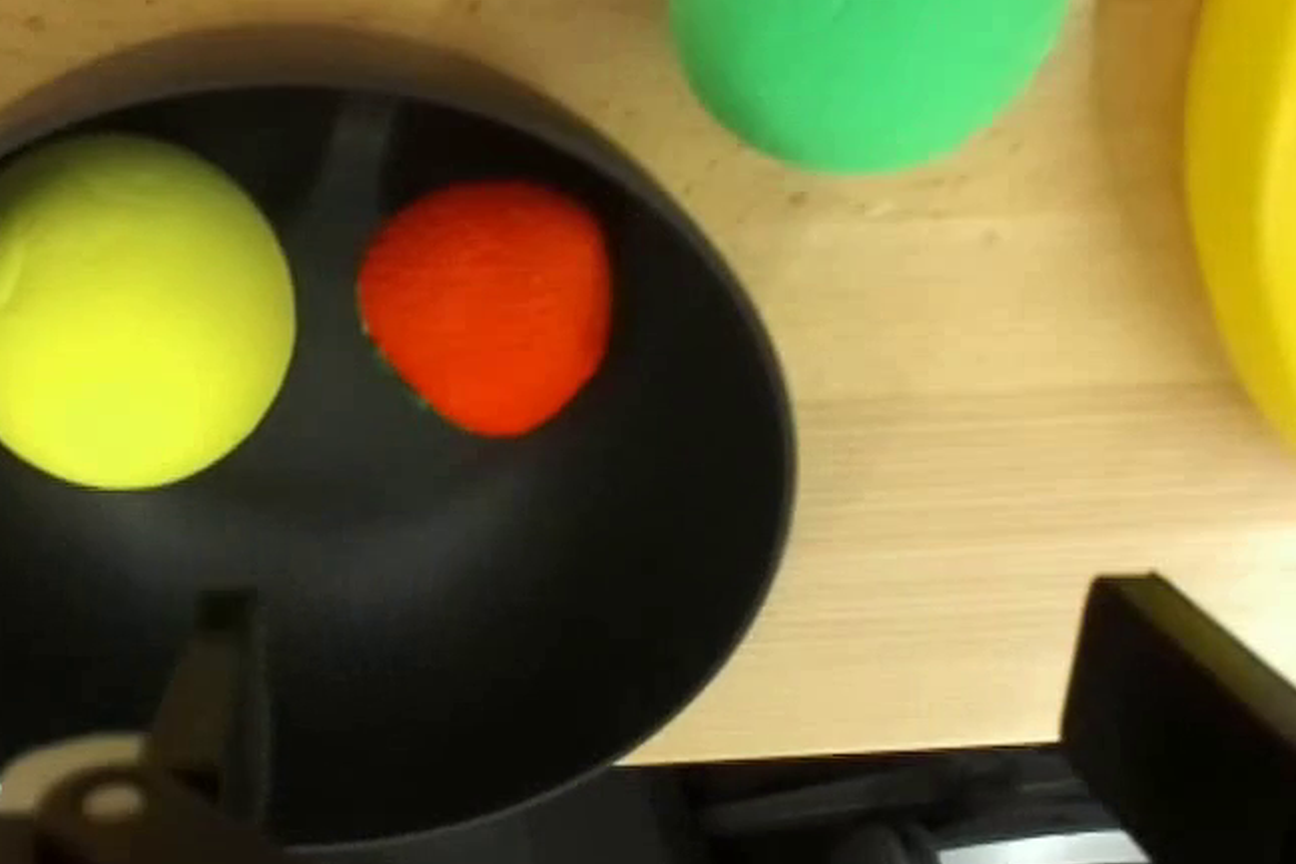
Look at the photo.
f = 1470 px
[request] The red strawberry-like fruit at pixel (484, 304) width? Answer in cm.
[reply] Looks like 4.5 centimeters.
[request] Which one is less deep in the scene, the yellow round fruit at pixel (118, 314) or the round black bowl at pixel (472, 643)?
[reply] I'd say the yellow round fruit.
